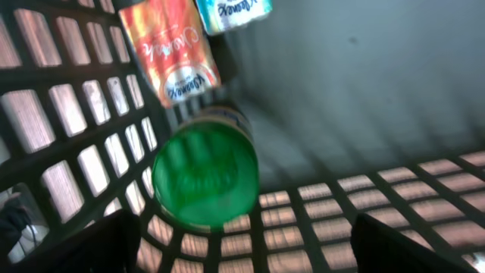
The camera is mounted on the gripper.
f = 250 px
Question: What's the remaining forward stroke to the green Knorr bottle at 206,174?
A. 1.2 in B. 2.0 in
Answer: B. 2.0 in

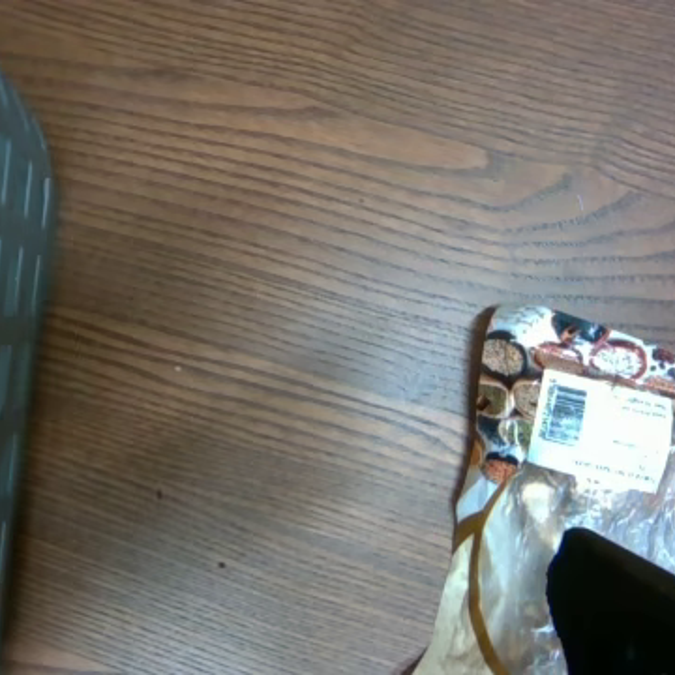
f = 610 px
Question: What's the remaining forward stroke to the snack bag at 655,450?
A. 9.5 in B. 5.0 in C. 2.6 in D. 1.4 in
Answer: B. 5.0 in

